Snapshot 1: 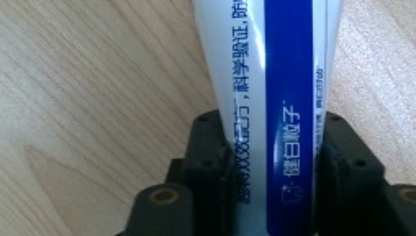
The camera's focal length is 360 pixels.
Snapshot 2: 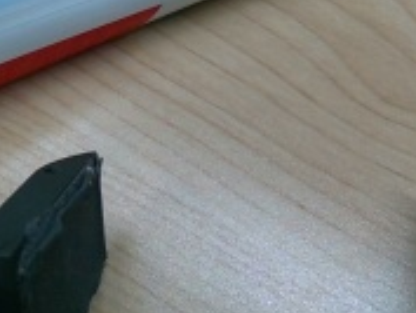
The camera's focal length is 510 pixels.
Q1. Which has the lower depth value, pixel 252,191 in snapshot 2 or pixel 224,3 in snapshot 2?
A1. pixel 252,191 in snapshot 2

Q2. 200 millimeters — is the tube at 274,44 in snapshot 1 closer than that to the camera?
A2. yes

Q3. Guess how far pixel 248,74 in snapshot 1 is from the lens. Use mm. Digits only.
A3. 78

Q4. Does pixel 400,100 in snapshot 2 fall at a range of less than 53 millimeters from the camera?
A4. no

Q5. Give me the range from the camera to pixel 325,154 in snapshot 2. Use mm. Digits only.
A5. 116

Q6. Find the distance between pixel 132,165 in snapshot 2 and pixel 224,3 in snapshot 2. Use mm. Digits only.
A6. 54

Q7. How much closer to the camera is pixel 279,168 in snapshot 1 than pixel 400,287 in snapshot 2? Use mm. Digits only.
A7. 20

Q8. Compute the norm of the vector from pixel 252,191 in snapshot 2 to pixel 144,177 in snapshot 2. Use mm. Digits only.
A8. 24

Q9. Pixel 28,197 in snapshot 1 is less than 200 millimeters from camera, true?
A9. yes

